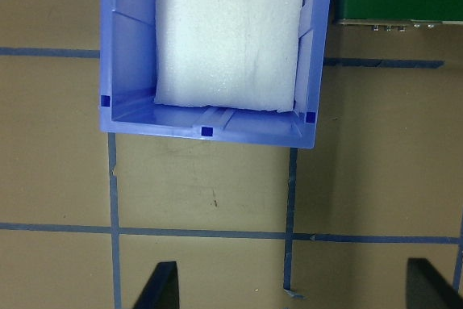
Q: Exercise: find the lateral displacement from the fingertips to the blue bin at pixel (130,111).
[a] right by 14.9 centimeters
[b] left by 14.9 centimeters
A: b
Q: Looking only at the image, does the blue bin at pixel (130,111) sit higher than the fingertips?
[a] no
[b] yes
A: b
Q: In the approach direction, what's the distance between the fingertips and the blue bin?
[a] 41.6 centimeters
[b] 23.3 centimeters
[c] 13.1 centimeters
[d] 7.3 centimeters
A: b
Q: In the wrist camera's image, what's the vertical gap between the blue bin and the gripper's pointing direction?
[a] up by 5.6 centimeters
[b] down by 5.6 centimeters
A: a
